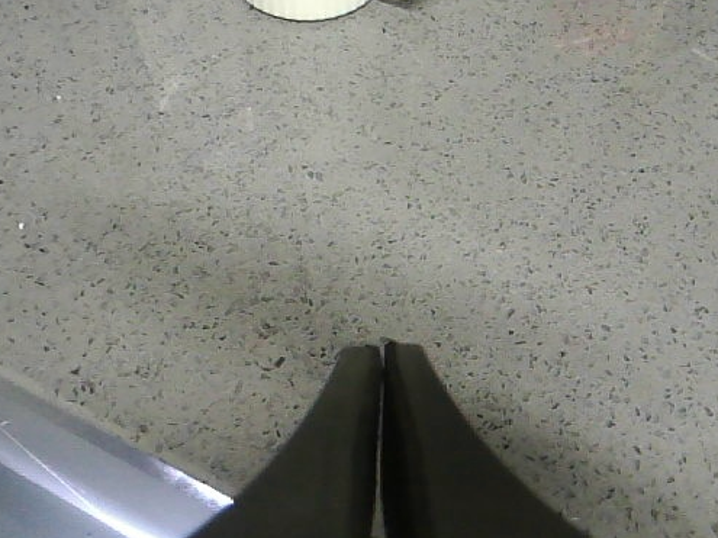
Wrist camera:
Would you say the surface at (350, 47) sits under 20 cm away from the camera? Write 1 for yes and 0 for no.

0

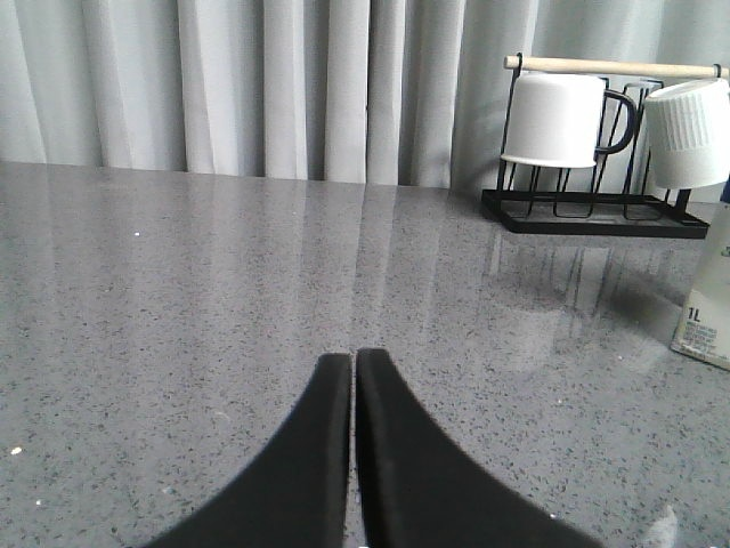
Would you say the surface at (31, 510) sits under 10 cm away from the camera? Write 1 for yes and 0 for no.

0

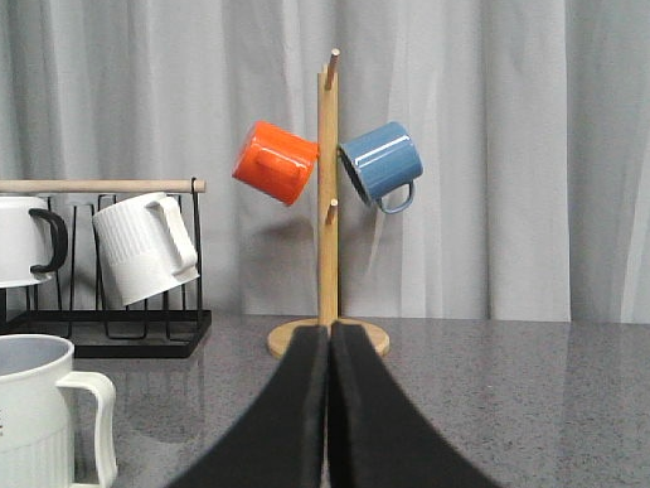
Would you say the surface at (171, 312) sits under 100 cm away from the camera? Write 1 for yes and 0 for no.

1

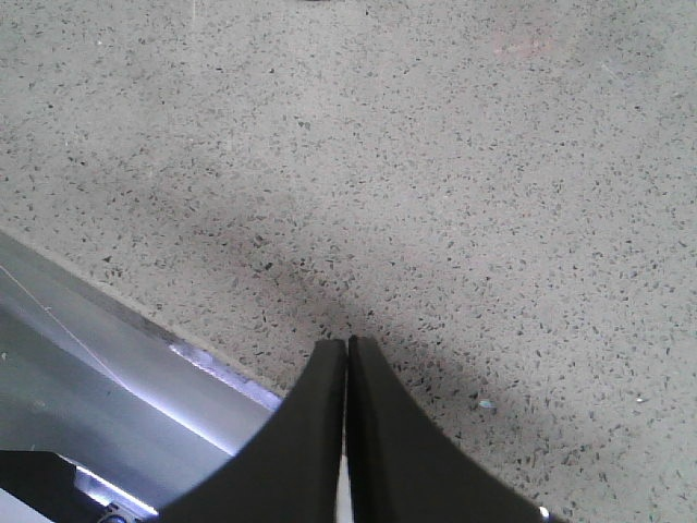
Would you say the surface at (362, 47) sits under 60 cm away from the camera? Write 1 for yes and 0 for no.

1

